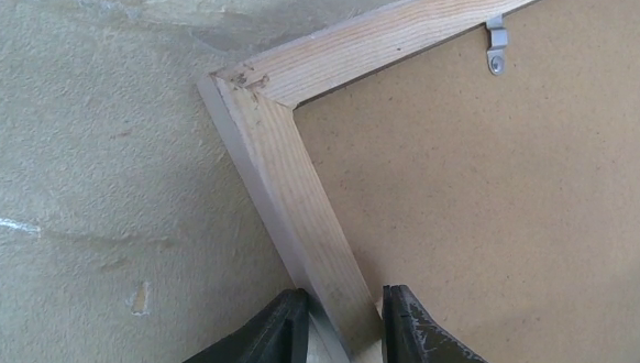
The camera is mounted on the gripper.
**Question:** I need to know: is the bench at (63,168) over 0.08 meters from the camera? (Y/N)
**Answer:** Y.

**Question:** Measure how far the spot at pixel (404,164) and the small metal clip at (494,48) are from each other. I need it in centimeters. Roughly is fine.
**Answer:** 6 centimeters or so.

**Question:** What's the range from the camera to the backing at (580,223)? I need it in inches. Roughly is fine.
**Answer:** About 8 inches from the camera.

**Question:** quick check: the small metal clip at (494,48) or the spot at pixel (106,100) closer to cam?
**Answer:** Looks like the spot at pixel (106,100).

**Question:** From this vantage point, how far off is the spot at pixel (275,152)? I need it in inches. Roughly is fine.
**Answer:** It's roughly 6 inches from the lens.

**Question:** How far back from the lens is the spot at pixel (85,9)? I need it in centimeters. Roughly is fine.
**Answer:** Approximately 13 centimeters.

